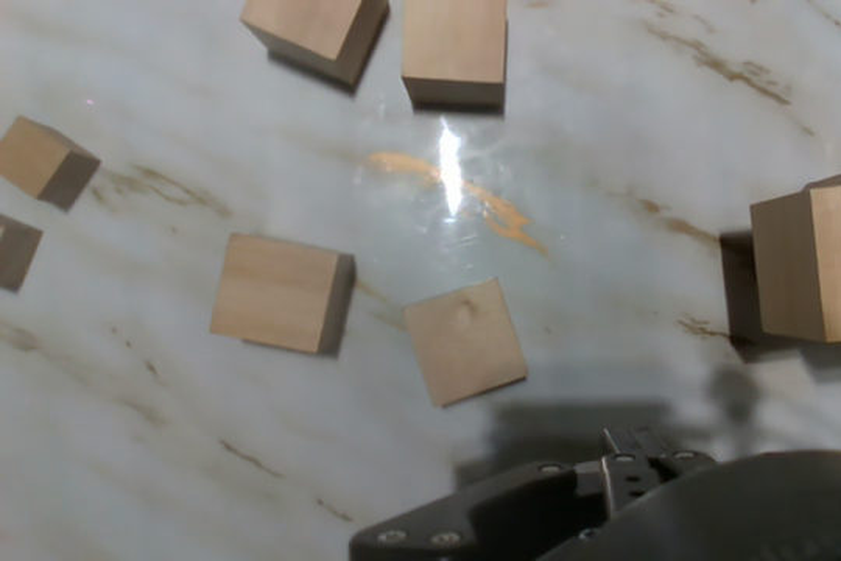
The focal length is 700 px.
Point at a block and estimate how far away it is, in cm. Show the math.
Pixel: (469, 352)
Edge pixels: (449, 293), (482, 392)
Size in the image = sqrt((482 - 449)^2 + (392 - 293)^2) = 104 px
Actual size: about 5.0 cm
Depth = focal length * actual size / size in the image = 700 * 5.0 / 104 = 33.7 cm
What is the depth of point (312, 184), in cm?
37.9
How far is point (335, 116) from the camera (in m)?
0.379
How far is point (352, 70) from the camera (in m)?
0.367
